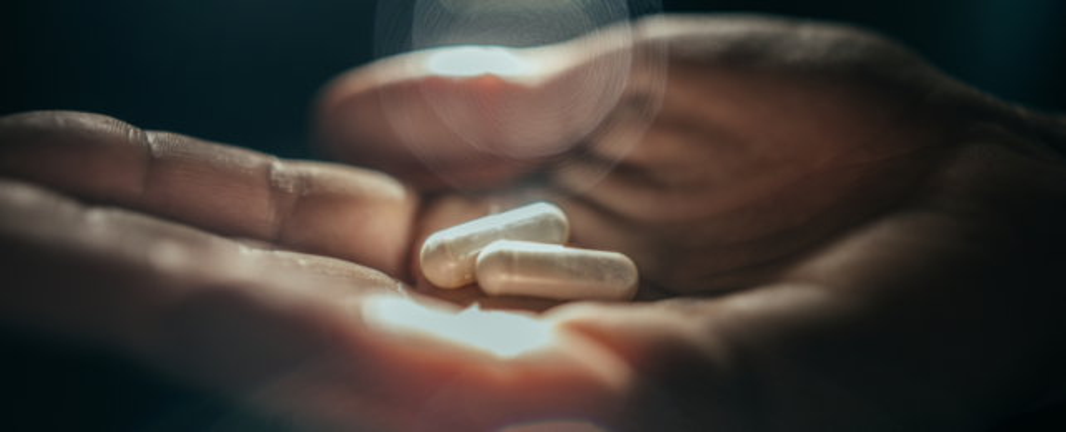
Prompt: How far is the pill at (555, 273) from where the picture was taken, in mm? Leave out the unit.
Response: 82

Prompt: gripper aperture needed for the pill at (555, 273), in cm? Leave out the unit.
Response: 0.6

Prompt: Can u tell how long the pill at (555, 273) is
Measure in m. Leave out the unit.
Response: 0.020

